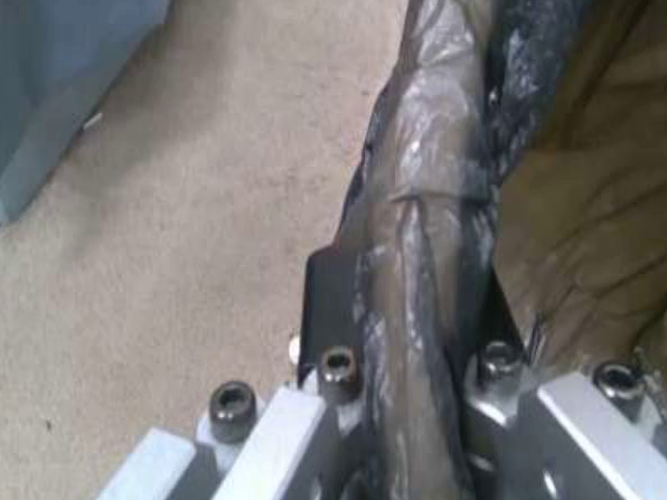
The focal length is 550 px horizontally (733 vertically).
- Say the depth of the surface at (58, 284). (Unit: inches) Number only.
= 17.7
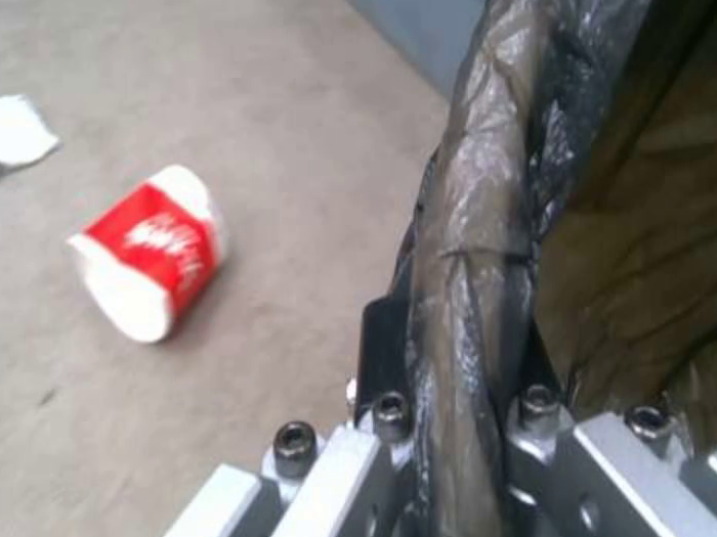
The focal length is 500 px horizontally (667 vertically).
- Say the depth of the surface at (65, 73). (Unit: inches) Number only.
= 29.2
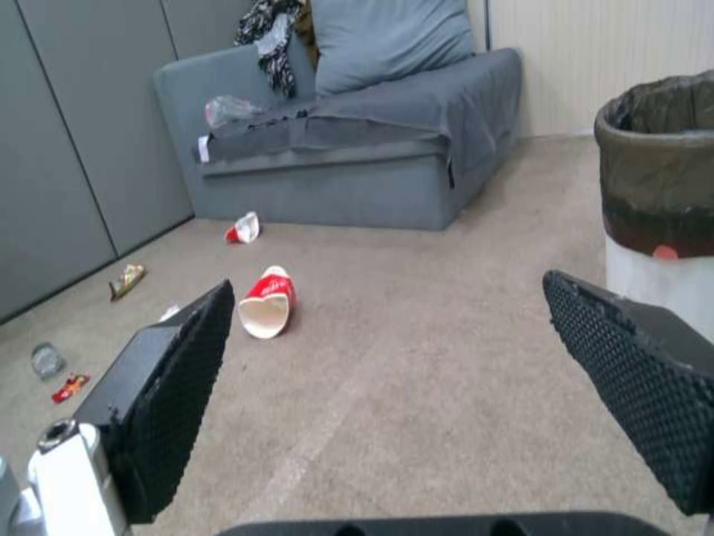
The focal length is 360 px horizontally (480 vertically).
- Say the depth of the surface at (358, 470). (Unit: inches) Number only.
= 19.1
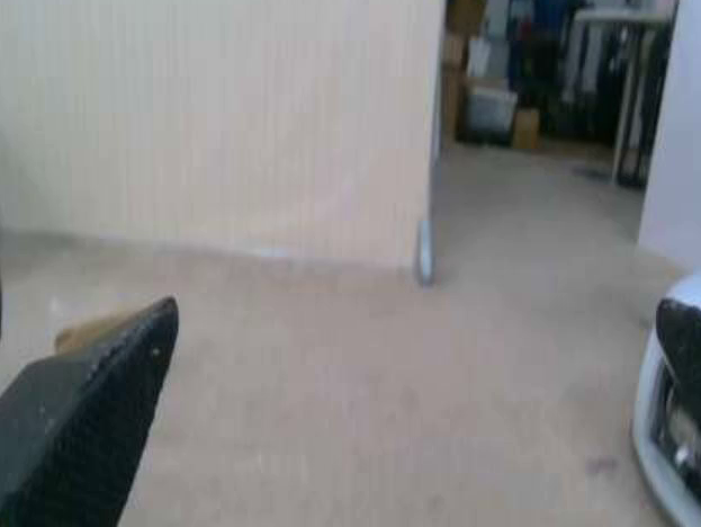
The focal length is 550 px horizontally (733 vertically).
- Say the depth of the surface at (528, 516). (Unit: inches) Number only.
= 27.4
